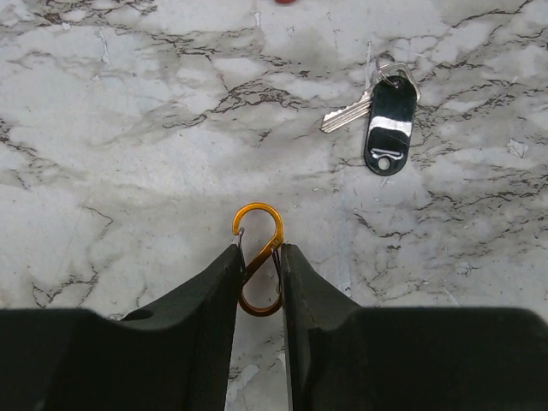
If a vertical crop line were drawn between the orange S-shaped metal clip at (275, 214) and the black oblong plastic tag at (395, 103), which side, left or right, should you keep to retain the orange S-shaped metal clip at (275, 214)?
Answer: left
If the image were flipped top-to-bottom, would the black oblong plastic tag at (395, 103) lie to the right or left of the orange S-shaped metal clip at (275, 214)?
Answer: right
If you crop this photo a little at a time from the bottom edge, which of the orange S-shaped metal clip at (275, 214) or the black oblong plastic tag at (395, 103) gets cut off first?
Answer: the orange S-shaped metal clip
